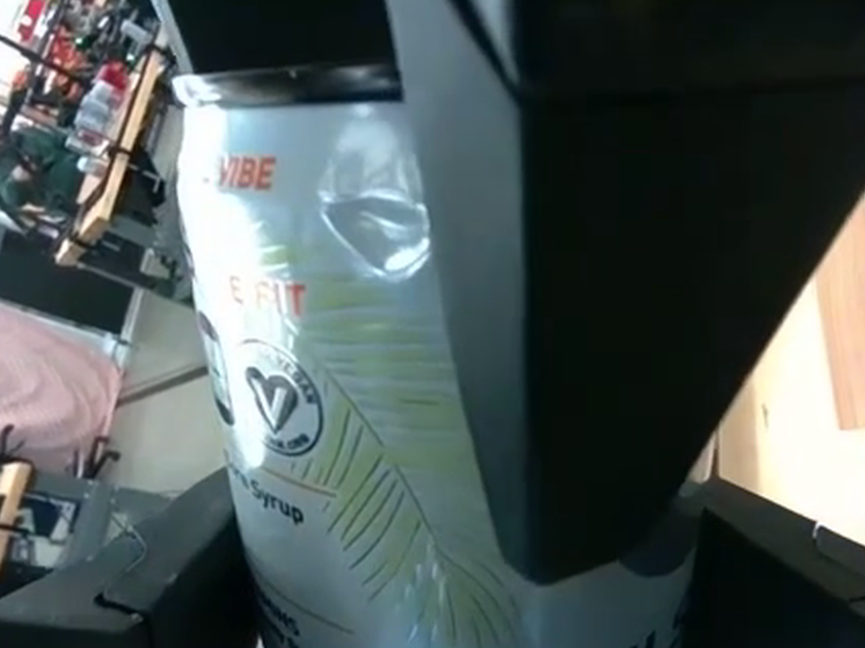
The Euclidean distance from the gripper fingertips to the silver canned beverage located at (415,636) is 0.040 m.
